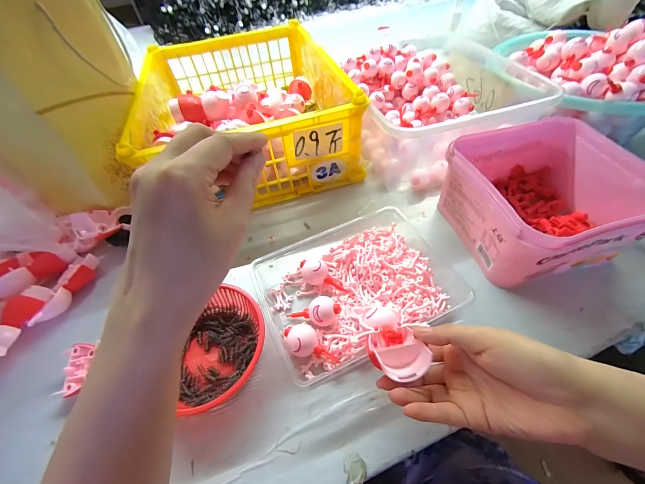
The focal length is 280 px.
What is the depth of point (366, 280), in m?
0.338
